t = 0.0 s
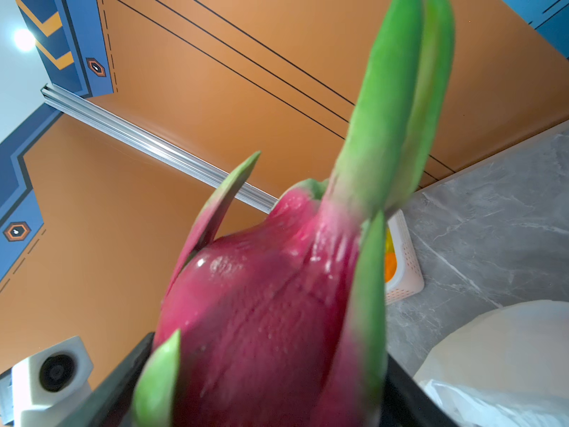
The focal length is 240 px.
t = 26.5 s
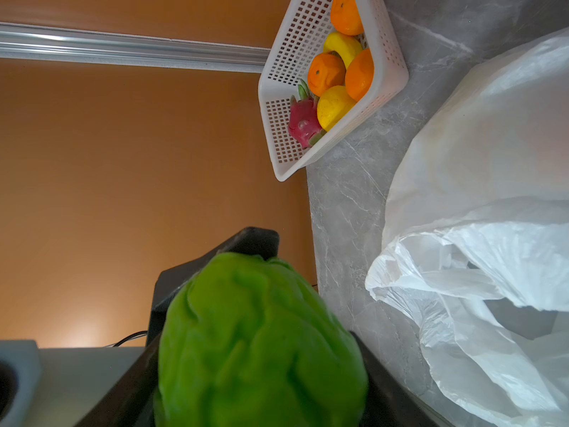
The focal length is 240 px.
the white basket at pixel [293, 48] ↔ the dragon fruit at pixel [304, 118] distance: 15.7 centimetres
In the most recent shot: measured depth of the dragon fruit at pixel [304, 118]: 49.7 centimetres
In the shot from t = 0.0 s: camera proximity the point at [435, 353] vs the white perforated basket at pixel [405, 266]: the point at [435, 353]
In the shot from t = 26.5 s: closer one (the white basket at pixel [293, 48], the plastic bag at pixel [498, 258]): the plastic bag
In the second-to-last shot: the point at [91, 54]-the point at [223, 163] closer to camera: the point at [91, 54]
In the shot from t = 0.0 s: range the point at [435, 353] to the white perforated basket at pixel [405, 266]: 11.8 centimetres
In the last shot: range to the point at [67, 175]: 47.0 centimetres
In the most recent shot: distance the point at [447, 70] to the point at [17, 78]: 77.6 centimetres
